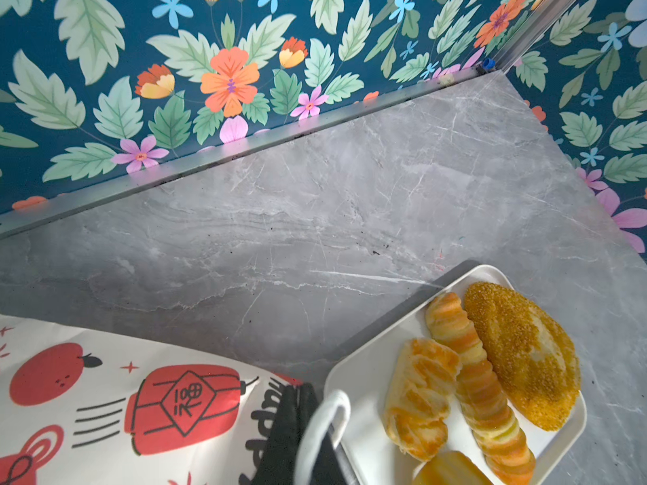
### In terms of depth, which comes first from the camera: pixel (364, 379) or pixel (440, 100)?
It's pixel (364, 379).

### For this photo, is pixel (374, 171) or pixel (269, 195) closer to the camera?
The nearer one is pixel (269, 195).

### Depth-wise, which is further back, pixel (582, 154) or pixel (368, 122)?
It's pixel (582, 154).

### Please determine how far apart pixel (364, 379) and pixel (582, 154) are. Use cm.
Looks like 61.9 cm.

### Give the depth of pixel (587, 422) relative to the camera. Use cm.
Roughly 38.9 cm from the viewpoint.

